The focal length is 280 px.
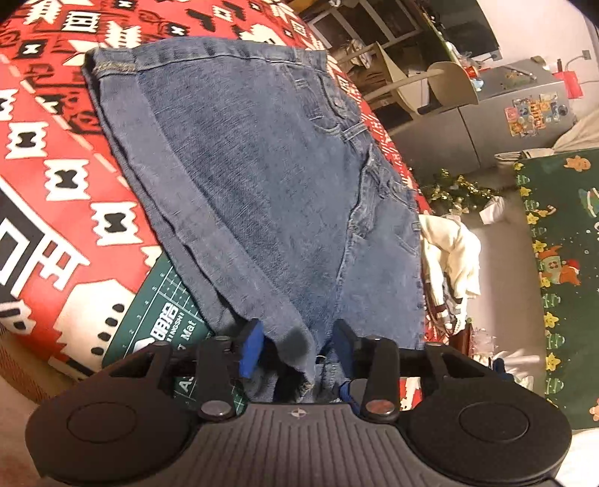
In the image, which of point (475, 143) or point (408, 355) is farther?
point (475, 143)

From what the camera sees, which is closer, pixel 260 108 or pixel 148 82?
pixel 148 82

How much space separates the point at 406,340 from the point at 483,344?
70.1 centimetres

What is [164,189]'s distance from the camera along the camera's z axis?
0.158m

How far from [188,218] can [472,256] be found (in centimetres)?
50.0

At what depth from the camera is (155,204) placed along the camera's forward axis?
153mm

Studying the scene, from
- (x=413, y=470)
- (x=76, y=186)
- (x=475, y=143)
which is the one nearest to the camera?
(x=413, y=470)

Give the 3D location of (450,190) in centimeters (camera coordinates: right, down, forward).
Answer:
(95.0, -44.3, 152.9)

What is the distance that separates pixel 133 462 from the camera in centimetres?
3.5

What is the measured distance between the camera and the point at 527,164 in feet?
3.661

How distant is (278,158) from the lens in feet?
0.767

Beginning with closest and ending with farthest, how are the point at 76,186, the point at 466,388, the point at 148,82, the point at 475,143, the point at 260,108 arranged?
the point at 466,388
the point at 76,186
the point at 148,82
the point at 260,108
the point at 475,143

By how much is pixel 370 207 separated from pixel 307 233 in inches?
5.31

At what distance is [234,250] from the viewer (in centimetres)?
18.8

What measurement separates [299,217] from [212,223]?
0.089m

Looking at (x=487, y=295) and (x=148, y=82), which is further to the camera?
(x=487, y=295)

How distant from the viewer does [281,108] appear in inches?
9.57

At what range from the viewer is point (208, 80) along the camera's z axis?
0.601ft

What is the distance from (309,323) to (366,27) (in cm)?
199.6

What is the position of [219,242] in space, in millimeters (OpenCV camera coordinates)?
(-53, -12, 181)

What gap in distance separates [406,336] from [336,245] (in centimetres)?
19.7

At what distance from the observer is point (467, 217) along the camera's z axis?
1536mm

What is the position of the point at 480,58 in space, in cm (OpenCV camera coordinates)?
(132.4, -148.1, 128.7)
